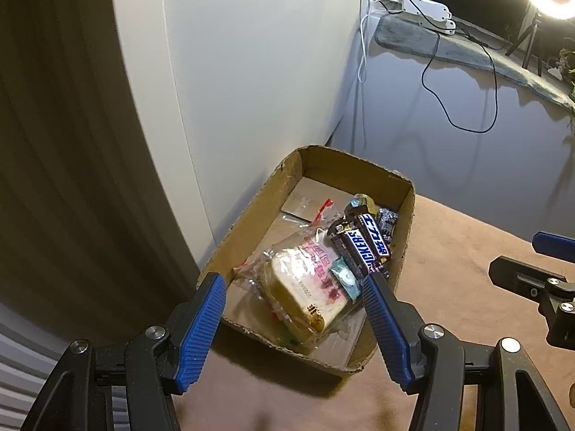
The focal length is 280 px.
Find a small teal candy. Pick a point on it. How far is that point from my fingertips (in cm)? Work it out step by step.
Where the fingertips would meet: pixel (294, 278), depth ~ 13.1 cm
Small teal candy: pixel (345, 278), depth ~ 26.2 cm
Ahead = object depth - fingertip depth = 26.2 - 13.1 = 13.1 cm
Right of the fingertips ~ 5.0 cm
Down from the fingertips ~ 3.6 cm
Total distance = sqrt(ahead**2 + right**2 + down**2) = sqrt(13.1**2 + 5.0**2 + 3.6**2) = 14.5 cm
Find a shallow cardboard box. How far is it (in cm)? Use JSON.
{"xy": [401, 239], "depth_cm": 30.7}
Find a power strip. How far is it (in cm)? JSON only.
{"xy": [426, 11], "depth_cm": 51.0}
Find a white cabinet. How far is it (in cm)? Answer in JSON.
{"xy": [232, 41], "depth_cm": 19.8}
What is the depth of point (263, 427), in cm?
20.3
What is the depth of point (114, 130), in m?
0.152
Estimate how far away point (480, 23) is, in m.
0.927
